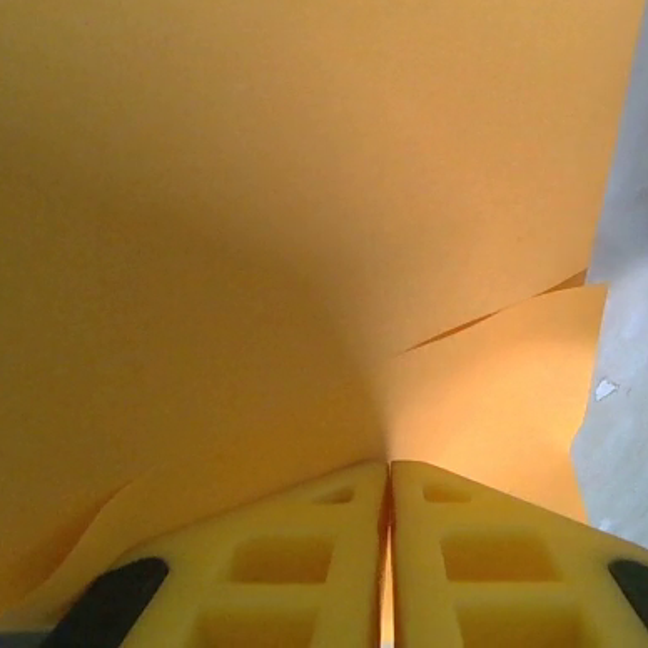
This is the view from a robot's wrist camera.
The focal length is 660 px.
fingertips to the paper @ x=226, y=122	left: 0.6 inches, up: 2.2 inches, back: 0.5 inches
